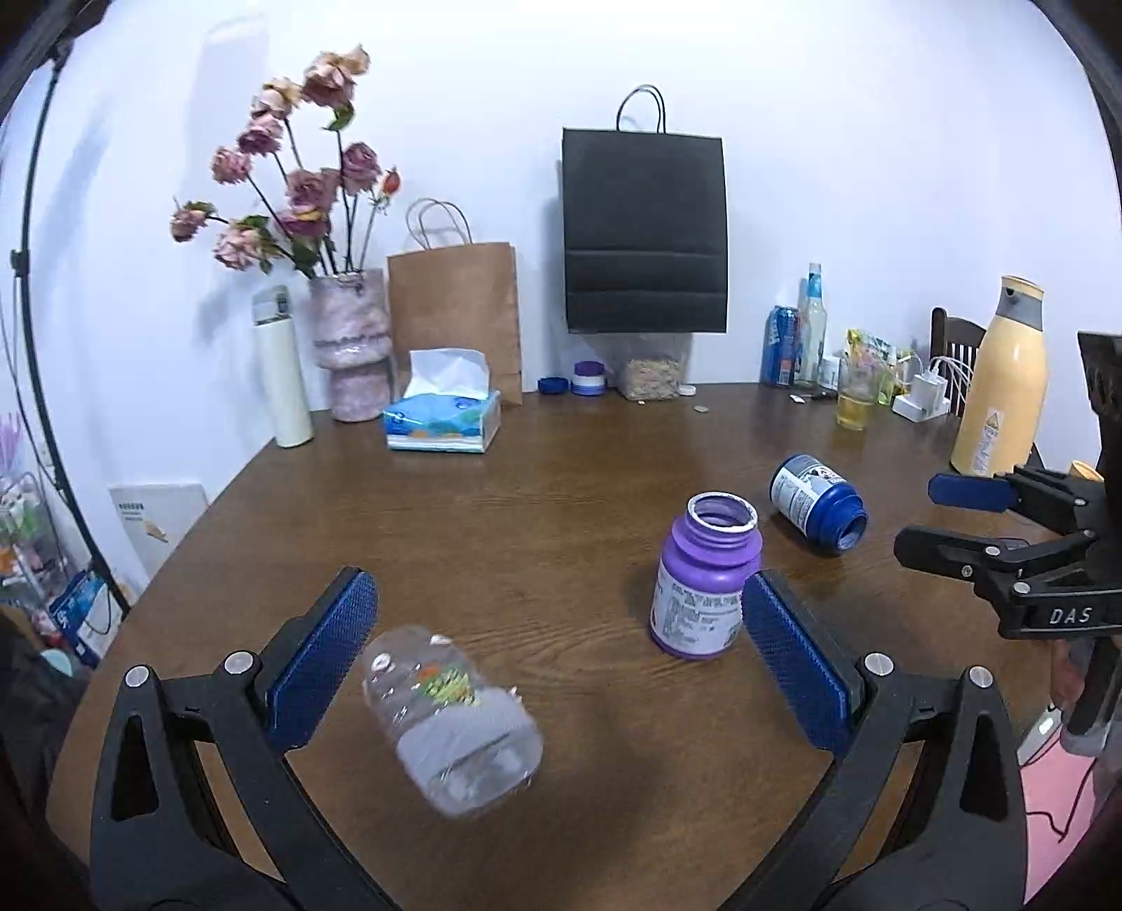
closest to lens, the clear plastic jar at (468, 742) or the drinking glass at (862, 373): The clear plastic jar.
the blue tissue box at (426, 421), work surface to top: 0.059 metres.
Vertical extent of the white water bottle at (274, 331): 0.215 metres.
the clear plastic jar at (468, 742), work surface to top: 0.064 metres.
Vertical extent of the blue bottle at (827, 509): 0.062 metres.
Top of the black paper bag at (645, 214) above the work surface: 0.424 metres.
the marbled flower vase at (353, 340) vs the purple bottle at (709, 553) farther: The marbled flower vase.
